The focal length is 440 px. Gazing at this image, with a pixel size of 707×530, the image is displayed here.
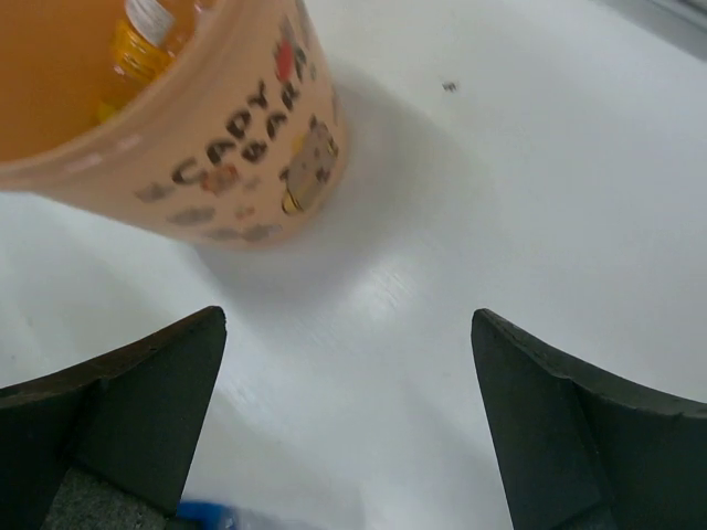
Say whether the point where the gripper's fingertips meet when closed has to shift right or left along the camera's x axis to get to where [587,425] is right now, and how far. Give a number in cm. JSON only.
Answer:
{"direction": "right", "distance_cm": 4.3}

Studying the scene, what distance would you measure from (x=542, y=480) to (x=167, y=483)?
0.088 m

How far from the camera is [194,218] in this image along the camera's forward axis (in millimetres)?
292

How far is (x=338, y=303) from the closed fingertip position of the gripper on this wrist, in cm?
25.4

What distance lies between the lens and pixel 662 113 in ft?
1.251

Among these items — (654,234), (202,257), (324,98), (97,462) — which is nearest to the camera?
(97,462)

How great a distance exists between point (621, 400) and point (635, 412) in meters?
0.011

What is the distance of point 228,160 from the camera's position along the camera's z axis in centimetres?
25.4

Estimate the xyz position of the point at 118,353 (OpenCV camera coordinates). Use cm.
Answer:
(-5.7, 2.2, 10.1)

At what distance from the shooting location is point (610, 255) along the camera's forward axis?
14.39 inches

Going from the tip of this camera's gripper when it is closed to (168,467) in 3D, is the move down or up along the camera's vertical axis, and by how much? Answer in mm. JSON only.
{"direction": "down", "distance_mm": 32}

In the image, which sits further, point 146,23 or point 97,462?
point 146,23

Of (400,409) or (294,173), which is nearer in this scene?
(294,173)

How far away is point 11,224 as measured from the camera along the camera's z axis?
49.3 cm

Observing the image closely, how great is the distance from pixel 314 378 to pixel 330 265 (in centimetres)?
10.4

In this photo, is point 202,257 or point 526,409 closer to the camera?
point 526,409

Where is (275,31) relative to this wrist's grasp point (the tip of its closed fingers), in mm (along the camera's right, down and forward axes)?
(-39, -136, 69)

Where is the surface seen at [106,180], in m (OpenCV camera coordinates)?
(-0.126, -0.040, 0.212)

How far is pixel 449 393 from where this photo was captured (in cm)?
36.8

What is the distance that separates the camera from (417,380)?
37.5cm

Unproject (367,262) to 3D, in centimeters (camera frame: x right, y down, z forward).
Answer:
(0.4, 0.0, 40.4)

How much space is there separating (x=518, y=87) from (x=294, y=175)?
23.9 centimetres

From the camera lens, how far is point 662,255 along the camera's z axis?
358 mm

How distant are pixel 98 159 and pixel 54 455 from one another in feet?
0.535

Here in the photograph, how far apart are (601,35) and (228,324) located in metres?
0.449

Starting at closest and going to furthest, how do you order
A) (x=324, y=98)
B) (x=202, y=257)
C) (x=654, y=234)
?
(x=324, y=98), (x=654, y=234), (x=202, y=257)

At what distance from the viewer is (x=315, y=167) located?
347 millimetres
